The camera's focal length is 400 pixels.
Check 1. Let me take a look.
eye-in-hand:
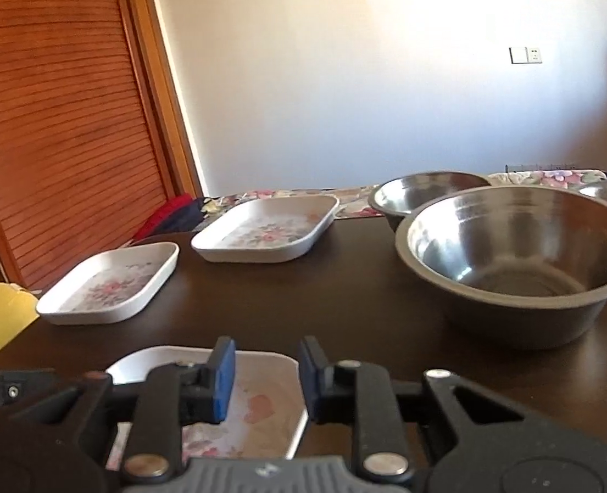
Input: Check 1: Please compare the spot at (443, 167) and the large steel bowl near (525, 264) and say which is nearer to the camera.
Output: Going with the large steel bowl near (525, 264).
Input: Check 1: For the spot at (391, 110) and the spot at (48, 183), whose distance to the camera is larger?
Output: the spot at (391, 110)
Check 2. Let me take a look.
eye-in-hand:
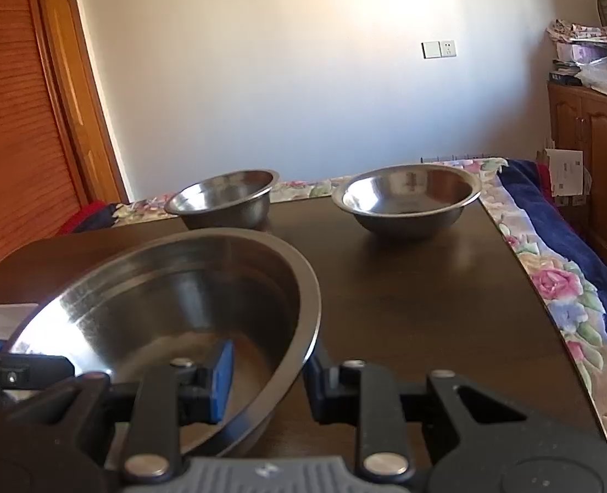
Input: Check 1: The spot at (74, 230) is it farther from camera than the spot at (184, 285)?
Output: yes
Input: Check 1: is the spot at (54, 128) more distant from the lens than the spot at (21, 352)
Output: yes
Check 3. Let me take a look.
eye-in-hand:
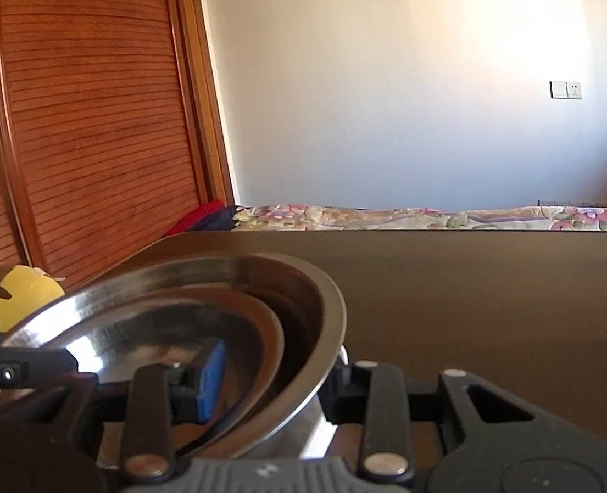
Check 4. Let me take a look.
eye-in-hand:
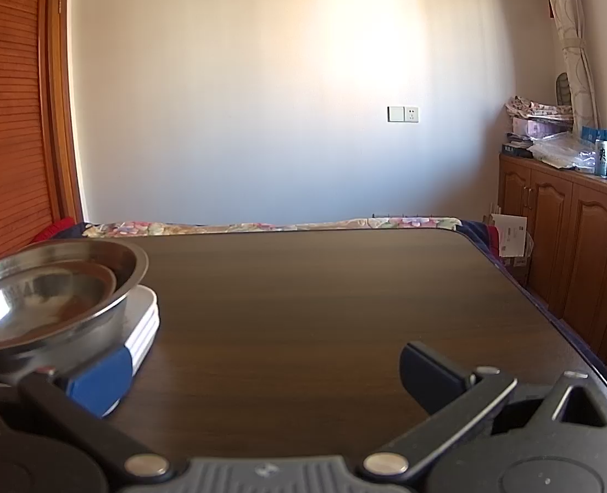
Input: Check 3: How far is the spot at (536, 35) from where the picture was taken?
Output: I'd estimate 60.2 inches.
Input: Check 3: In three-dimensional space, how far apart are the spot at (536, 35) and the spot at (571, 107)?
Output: roughly 15.1 inches
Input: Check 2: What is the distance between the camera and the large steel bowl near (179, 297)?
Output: Depth: 8.1 inches.
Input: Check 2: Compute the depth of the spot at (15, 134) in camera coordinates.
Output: Roughly 39.9 inches from the viewpoint.
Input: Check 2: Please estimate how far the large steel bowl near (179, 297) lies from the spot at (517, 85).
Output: roughly 84.4 inches
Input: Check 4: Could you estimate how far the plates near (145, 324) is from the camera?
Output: The camera is 11.4 inches from the plates near (145, 324).
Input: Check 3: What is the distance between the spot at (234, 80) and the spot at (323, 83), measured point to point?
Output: Just about 21.8 inches.
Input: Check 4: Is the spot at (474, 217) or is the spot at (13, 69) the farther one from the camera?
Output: The spot at (474, 217), it's more distant.
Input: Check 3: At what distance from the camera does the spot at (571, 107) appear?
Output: The depth is 62.2 inches.
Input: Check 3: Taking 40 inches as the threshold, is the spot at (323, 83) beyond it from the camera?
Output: yes
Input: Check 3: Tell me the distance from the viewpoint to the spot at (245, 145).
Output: Somewhere near 92.4 inches.
